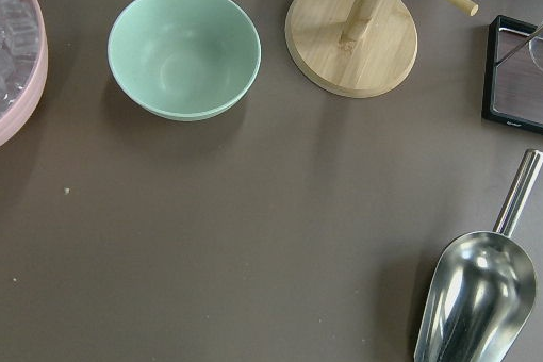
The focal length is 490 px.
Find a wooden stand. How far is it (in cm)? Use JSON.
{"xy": [351, 31], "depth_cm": 52.0}
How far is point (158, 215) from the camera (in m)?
0.45
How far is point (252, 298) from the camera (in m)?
0.44
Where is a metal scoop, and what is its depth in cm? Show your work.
Position in the image: (483, 286)
Edge pixels: (442, 254), (535, 285)
Apparent size = sqrt((535 - 442)**2 + (285 - 254)**2) = 98 px
Physical size ~ 9.0 cm
Depth = focal length * physical size / apparent size = 490 * 9.0 / 98 = 45.0 cm
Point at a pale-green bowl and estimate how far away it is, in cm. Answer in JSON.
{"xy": [183, 44], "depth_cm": 49.4}
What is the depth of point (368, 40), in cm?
54.0
